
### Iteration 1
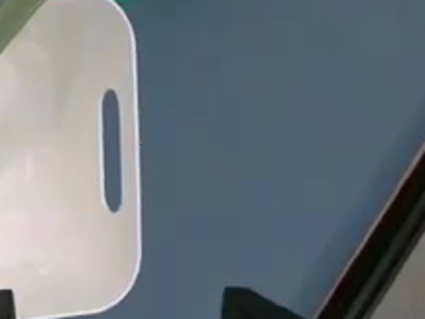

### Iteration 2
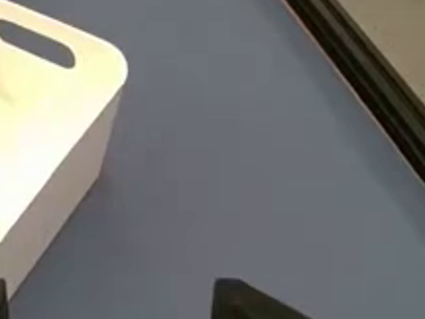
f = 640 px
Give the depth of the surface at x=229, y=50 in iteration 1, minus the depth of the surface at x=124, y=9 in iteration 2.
-9.7 centimeters

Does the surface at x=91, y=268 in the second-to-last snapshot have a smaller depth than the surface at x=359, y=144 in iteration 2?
yes

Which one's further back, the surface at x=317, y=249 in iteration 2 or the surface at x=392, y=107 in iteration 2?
the surface at x=392, y=107 in iteration 2

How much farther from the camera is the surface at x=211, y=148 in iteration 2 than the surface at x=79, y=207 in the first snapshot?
11.2 centimeters

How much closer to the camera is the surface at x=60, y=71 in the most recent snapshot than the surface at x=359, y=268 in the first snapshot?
8.9 centimeters

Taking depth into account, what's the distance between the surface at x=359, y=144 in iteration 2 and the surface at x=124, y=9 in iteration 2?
19.9 centimeters

